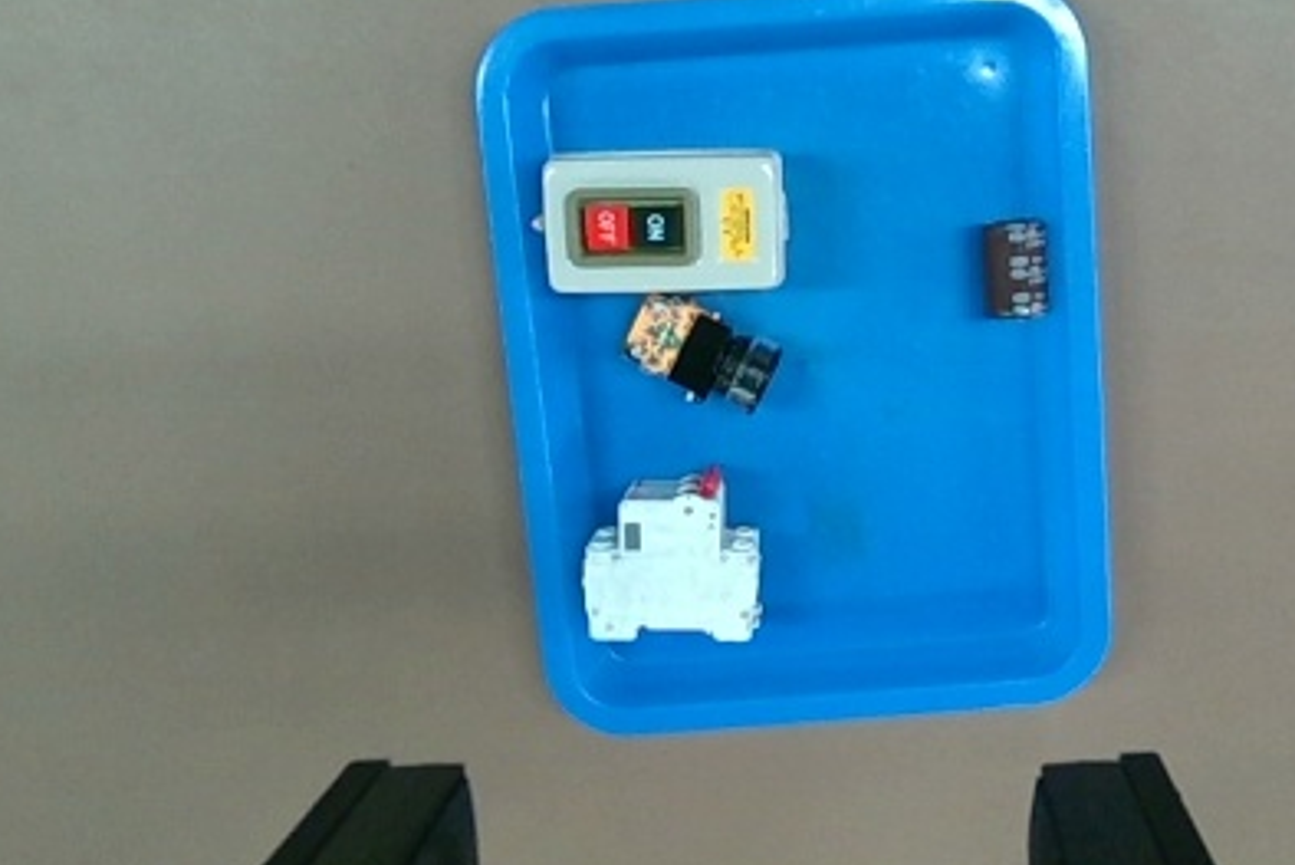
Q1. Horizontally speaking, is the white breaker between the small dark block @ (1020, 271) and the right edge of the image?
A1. no

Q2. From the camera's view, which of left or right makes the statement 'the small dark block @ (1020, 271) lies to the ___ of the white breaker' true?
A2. right

